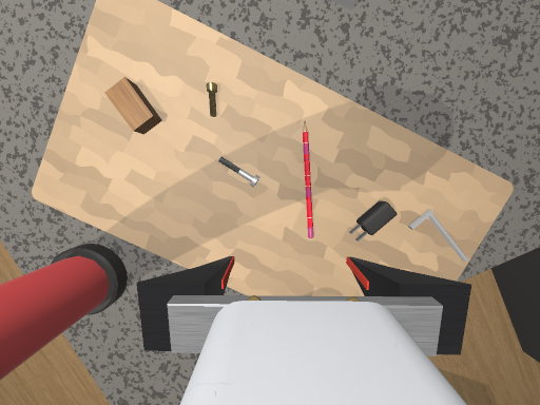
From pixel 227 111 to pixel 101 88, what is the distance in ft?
0.504

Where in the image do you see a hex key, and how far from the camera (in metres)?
[441, 230], 0.264 metres

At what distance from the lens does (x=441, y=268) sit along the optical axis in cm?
27.6

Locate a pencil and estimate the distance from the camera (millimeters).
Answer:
(308, 181), 257 millimeters

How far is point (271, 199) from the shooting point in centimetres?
26.6

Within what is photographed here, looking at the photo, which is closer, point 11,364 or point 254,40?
point 11,364

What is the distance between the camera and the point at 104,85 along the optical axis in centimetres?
25.0

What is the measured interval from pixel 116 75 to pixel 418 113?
1.206ft

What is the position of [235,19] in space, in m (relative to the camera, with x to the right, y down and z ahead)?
(-0.040, -0.213, 0.241)

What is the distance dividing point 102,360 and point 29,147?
0.303 meters

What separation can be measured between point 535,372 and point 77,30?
8.228 feet

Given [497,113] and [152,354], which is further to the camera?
[152,354]

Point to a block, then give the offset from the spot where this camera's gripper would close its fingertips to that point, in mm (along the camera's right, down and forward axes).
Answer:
(133,105), offset (-167, -145, 103)

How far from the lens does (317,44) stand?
0.801 ft

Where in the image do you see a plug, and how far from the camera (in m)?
(374, 218), 0.247 m

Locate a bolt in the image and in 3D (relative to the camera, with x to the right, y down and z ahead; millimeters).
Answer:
[239, 171], at (-36, -38, 251)

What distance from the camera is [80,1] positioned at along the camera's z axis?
0.787 ft

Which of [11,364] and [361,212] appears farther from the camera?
[361,212]

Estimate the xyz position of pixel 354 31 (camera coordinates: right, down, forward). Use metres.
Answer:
(0.099, -0.200, 0.242)

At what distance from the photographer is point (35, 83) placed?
9.88 inches

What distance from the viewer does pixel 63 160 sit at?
0.858 feet

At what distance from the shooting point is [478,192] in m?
0.264
